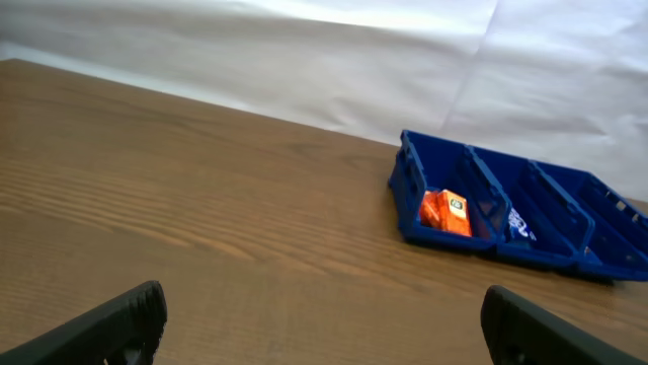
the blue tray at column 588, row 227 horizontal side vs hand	right
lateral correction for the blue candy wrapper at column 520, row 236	right
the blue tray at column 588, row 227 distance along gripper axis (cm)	25
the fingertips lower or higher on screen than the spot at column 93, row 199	lower
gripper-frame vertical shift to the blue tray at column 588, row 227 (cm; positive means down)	13
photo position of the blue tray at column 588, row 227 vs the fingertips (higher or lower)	higher
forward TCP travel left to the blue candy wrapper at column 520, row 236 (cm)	28
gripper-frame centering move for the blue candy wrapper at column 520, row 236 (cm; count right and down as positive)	[24, 17]
